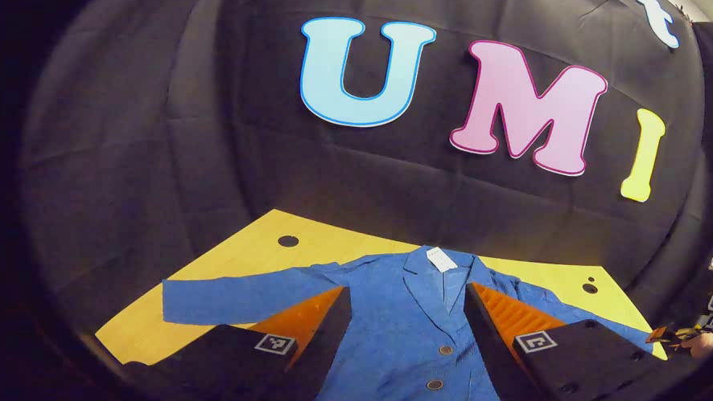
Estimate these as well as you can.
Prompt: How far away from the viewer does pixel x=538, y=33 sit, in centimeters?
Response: approximately 29.5 centimeters

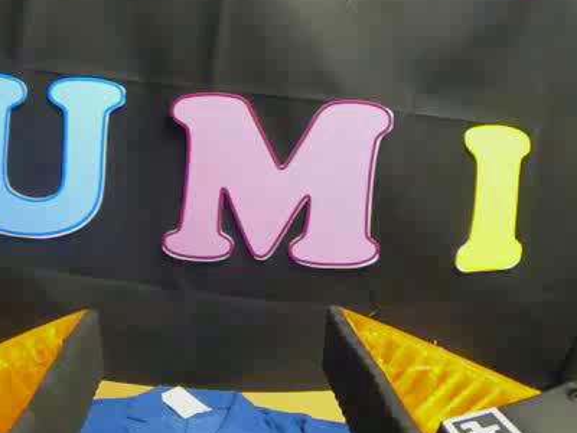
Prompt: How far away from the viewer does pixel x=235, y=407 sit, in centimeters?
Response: approximately 76.5 centimeters

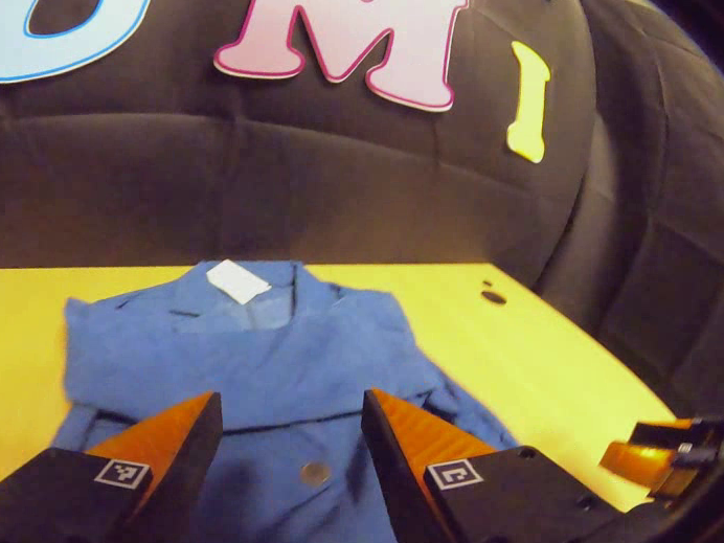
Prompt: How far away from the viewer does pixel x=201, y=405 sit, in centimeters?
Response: approximately 12.5 centimeters

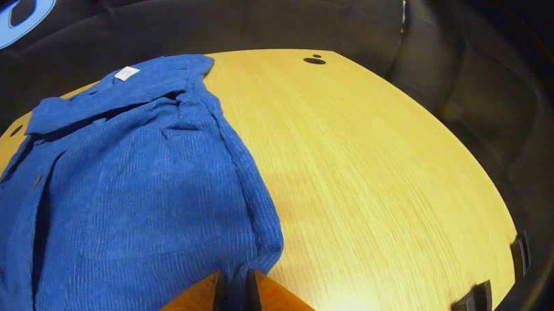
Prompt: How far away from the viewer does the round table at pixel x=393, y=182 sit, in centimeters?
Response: approximately 21.6 centimeters

